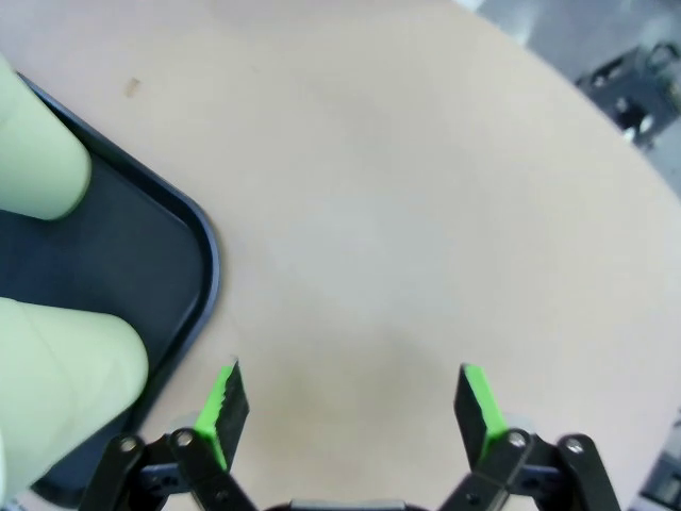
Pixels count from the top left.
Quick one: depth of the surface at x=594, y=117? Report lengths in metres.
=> The surface at x=594, y=117 sits about 0.288m away.
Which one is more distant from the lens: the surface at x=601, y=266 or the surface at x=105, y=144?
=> That would be the surface at x=601, y=266.
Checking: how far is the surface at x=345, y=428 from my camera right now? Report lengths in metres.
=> Looks like 0.236m.
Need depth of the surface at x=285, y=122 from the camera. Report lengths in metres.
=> I'd say 0.254m.
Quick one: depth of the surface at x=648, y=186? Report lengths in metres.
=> Roughly 0.287m.
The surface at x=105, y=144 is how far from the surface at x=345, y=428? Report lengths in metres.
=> Approximately 0.254m.
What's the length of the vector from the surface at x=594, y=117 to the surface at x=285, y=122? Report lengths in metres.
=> Roughly 0.280m.
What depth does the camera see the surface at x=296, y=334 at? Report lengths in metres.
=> Maybe 0.239m.
